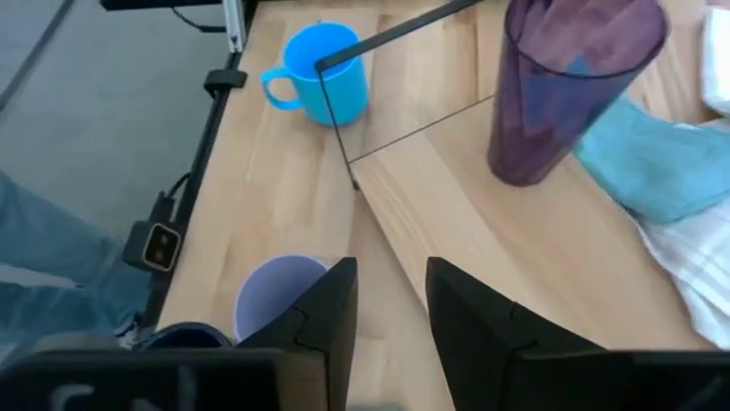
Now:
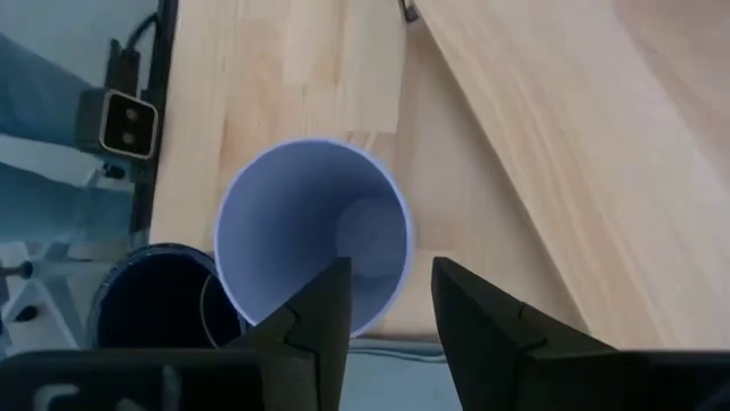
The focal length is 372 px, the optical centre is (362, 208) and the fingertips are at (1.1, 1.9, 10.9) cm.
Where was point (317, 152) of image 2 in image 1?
[298, 260]
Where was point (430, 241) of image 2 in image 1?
[368, 332]
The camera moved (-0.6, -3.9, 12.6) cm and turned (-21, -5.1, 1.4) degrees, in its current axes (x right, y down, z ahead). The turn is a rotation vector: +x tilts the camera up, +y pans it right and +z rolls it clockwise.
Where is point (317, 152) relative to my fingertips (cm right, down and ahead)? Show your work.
Same point in image 1: (298, 260)
Lens distortion: small, but the parallax is too slight for a reliable depth
Depth by eye ≈ 15.5 cm
Right of the camera = (x - centre x) * depth / focal length = (317 - 362) * 15.5 / 372 = -1.9 cm
Down from the camera = (y - centre y) * depth / focal length = (152 - 208) * 15.5 / 372 = -2.3 cm
Offset = (right, down, depth) - fingertips = (-1.9, -2.3, 15.5) - (1.1, 1.9, 10.9) = (-3.0, -4.2, 4.6) cm
Between the fingers? no
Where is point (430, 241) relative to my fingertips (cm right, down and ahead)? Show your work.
Same point in image 1: (368, 332)
Lens distortion: small
Corrected for the turn = (368, 332) rotated by (21, 5.1, -1.4) degrees = (402, 191)
Shift in y = 191 - 241 = -50 px
Pixels from centre = 191 - 208 = -17 px
Depth = (focal length * move down - pixels from centre * move ahead) / shift = (372 * (-3.9) - (-17) * 12.6) / (-50) = (-1450.8 - (-214.2)) / (-50) = -1236.6 / (-50) = 24.7 cm
Right of the camera = (x - centre x) * depth / focal length = (430 - 362) * 24.7 / 372 = 4.5 cm
Down from the camera = (y - centre y) * depth / focal length = (241 - 208) * 24.7 / 372 = 2.2 cm
Offset = (right, down, depth) - fingertips = (4.5, 2.2, 24.7) - (1.1, 1.9, 10.9) = (3.4, 0.3, 13.8) cm
Between the fingers? no
